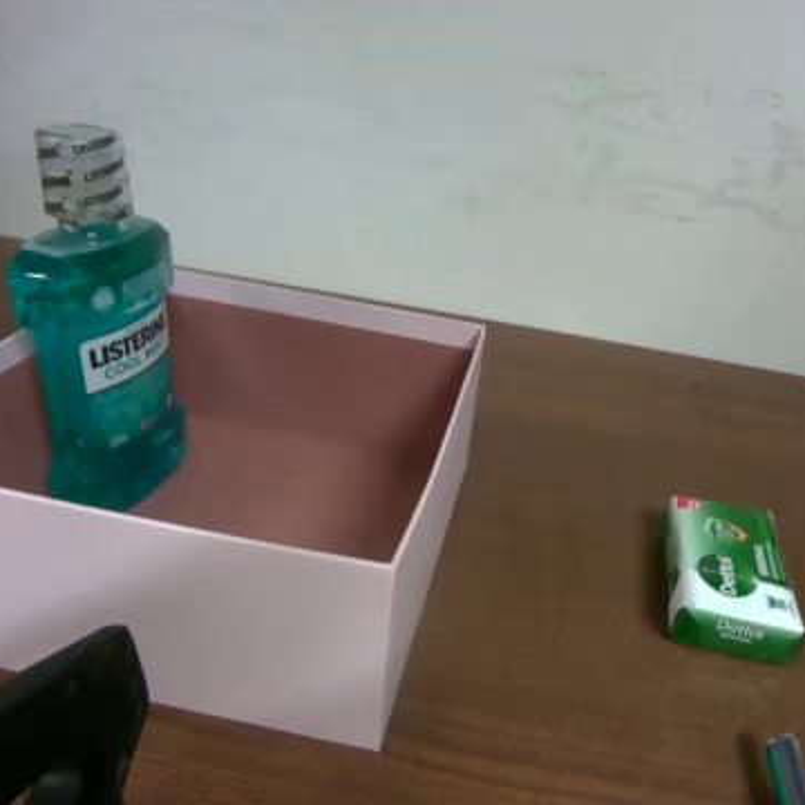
Input: What's the lateral misalignment of the teal mouthwash bottle at pixel x=92, y=269 relative to the jaws? Answer in mm.
Output: left: 162 millimeters
Input: How far forward must the end effector still travel before its fingertips come level with the teal mouthwash bottle at pixel x=92, y=269? Answer in mm.
Output: 213 millimeters
